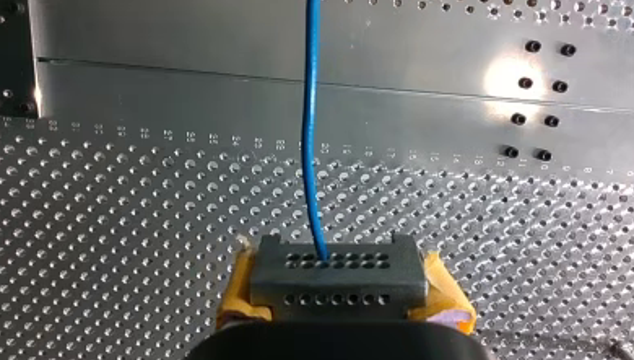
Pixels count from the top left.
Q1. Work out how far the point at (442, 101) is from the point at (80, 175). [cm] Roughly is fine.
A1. Approximately 33 cm

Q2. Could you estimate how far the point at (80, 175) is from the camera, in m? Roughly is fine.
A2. Approximately 0.45 m

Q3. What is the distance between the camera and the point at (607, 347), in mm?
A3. Approximately 492 mm

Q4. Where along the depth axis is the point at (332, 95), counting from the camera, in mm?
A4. Approximately 428 mm

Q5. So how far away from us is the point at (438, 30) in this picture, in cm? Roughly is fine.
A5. Approximately 41 cm

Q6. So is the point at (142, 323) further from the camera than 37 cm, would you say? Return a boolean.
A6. True

